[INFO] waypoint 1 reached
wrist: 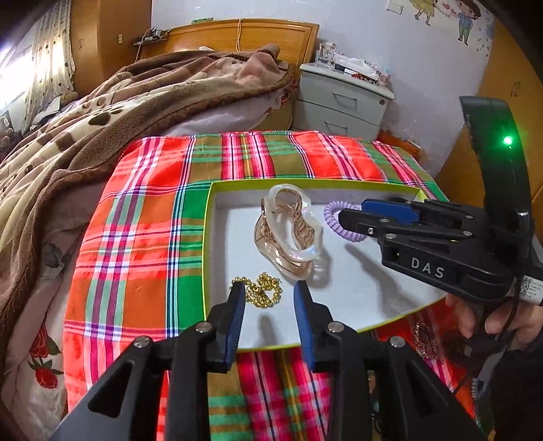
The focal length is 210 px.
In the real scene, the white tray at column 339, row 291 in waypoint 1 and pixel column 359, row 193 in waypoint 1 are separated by 12.6 centimetres, point to point.
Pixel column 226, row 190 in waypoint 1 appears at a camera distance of 20.3 centimetres.
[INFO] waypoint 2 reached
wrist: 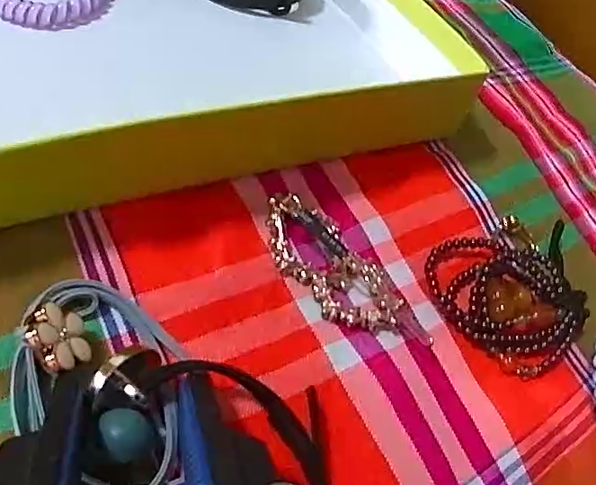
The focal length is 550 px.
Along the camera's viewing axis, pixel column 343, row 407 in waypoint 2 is 13.8 centimetres out.
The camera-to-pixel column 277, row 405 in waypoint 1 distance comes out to 11.2 centimetres.
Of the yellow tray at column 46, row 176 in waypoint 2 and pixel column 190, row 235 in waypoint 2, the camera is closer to the yellow tray at column 46, row 176 in waypoint 2.
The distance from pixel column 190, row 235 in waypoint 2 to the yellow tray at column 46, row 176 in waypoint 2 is 4.4 centimetres.
